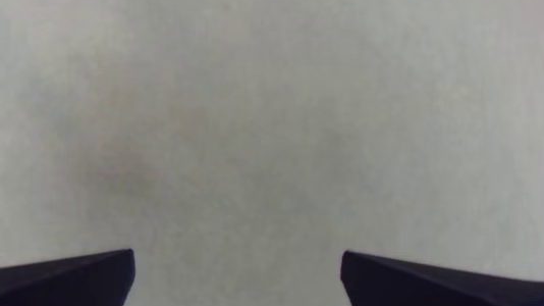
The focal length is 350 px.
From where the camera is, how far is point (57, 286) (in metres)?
0.06

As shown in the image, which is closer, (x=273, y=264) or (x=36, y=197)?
(x=36, y=197)

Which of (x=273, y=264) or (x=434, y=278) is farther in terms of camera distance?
(x=273, y=264)

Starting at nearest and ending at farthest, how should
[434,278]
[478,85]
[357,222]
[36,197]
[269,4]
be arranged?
[434,278]
[36,197]
[269,4]
[357,222]
[478,85]

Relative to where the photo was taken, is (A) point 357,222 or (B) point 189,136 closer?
(B) point 189,136

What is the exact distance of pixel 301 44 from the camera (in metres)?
0.17

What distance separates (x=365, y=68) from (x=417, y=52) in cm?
4.3

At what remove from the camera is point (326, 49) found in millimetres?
174

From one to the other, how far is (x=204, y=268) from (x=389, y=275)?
101 millimetres

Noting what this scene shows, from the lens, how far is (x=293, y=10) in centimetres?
16.8

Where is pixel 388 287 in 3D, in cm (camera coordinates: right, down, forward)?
(3.1, 3.4, 8.3)

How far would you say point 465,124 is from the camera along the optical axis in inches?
8.30

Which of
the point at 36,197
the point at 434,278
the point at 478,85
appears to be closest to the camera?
the point at 434,278

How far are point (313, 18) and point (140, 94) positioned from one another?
3.70 inches

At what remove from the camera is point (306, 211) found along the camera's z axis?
0.17 metres

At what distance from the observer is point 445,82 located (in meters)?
0.20

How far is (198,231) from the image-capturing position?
15.7 centimetres

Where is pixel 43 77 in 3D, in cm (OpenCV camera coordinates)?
(-10.1, -3.6, 13.1)

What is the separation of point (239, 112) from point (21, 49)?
0.356ft

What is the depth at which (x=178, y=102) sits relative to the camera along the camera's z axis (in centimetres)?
15.2

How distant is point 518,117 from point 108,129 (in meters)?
0.29

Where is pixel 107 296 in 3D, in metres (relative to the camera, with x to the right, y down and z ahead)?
(-0.044, 0.039, 0.082)

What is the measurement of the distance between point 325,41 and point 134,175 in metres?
0.11
